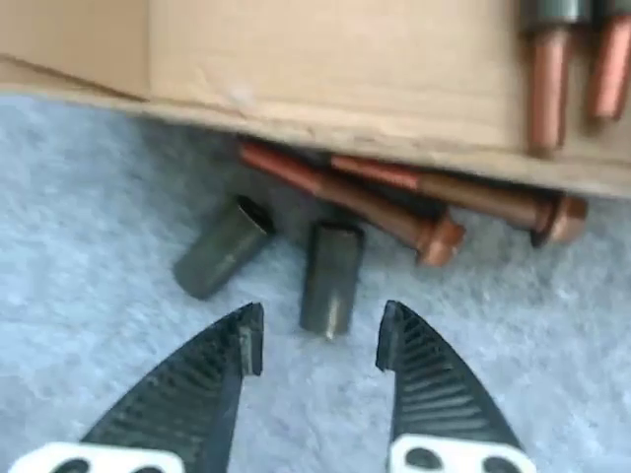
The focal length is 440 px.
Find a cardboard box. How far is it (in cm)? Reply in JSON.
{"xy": [296, 69], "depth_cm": 14.4}
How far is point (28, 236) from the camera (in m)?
0.178
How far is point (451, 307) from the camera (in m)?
0.146
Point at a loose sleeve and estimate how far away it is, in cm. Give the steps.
Pixel: (330, 278)
Edge pixels: (325, 336), (339, 221)
Size in the image = √((339 − 325)² + (336 − 221)²) = 116 px
Physical size ≈ 4.1 cm
Distance = focal length × physical size / size in the image = 440 × 4.1 / 116 = 15.6 cm
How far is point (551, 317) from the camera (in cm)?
14.0
